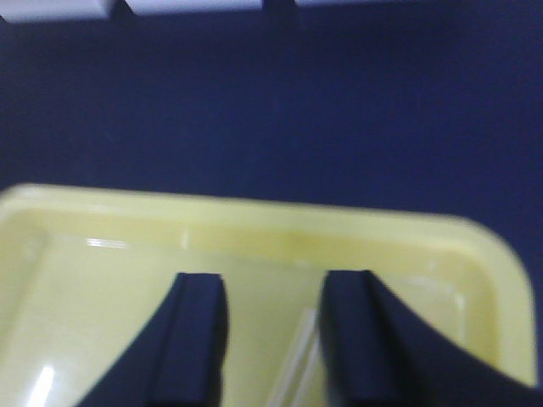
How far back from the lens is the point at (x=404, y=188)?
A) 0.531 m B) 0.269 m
B
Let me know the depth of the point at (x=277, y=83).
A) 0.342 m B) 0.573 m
A
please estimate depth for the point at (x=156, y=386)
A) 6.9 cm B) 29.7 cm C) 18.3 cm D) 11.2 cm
A
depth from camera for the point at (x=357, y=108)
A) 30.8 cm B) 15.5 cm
A
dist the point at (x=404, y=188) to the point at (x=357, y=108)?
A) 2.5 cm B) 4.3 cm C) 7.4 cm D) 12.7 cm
C
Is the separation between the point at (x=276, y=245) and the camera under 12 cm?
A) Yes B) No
B
